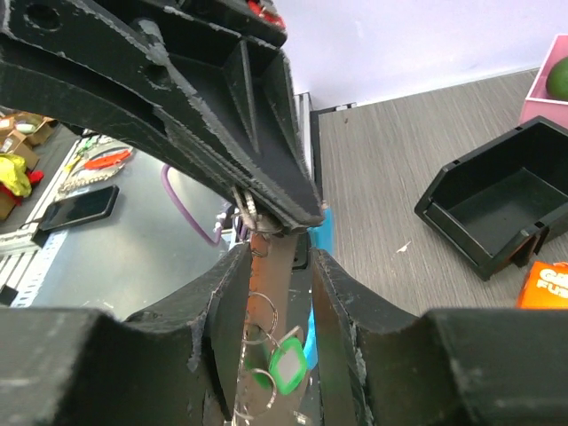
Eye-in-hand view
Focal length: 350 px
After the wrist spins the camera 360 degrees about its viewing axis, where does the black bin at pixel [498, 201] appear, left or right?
right

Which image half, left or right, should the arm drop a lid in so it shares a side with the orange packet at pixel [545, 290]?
right

